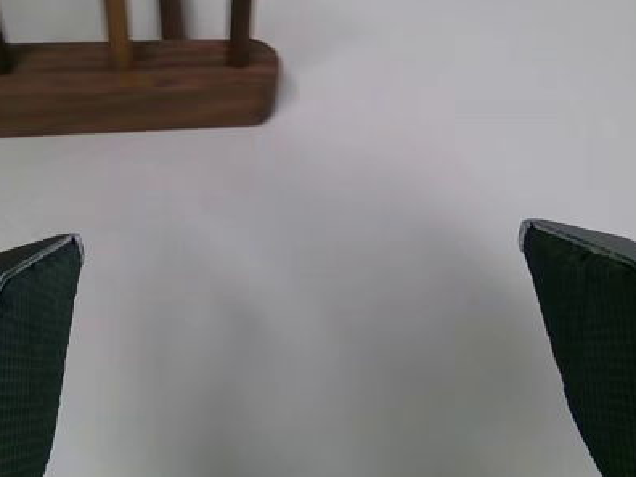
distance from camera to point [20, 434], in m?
0.072 metres.

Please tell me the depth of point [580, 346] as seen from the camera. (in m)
0.091 metres.

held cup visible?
Nope.

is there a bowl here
Nope.

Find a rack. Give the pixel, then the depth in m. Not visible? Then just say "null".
[10, 89], 0.184 metres

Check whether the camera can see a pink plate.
Nope.

